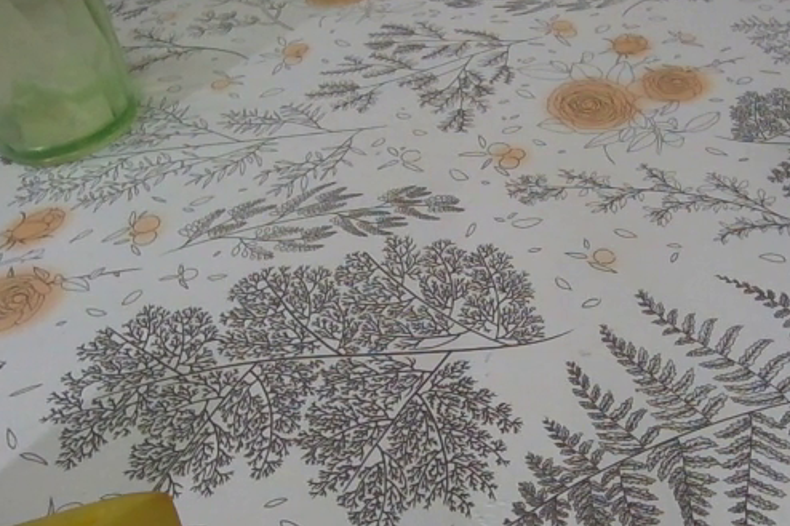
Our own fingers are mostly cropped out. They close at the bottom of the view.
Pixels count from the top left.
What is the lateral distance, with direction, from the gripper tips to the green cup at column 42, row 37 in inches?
6 to the left
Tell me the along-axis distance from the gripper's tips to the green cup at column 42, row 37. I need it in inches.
7
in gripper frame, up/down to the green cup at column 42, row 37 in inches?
2 up
